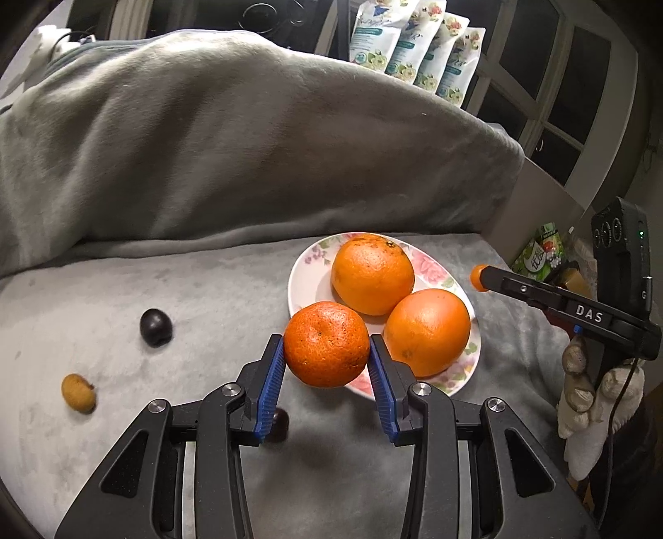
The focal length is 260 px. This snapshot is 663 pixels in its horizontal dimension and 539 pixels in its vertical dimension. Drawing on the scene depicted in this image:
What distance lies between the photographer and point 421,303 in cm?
17.1

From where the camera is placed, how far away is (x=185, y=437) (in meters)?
0.06

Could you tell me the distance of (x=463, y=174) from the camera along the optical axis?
0.30m

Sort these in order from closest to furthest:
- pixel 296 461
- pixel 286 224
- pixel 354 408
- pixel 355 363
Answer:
1. pixel 355 363
2. pixel 296 461
3. pixel 354 408
4. pixel 286 224

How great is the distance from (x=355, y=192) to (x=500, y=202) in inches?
11.92

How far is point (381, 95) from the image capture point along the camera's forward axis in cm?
19.7

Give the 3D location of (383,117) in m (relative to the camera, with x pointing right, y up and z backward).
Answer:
(0.056, 0.158, -0.215)

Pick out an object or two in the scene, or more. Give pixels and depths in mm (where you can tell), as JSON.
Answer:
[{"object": "green packet", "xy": [539, 253], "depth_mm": 552}, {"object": "tan longan-like fruit", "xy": [78, 393]}, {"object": "mandarin", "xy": [326, 343], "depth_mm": 102}, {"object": "dark plum-like fruit", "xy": [156, 328], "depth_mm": 152}]

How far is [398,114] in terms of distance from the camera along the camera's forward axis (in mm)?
217

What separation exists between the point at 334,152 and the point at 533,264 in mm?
706

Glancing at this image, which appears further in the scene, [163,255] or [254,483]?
[163,255]

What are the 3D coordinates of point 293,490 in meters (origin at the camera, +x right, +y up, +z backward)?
(-0.020, -0.133, -0.115)

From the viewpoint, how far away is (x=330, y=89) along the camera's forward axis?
17.7 cm

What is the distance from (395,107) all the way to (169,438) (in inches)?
11.55

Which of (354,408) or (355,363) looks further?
(354,408)

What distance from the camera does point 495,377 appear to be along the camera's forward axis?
20.2 centimetres

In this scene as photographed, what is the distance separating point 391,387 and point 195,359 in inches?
5.75

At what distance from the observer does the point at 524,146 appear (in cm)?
126.3
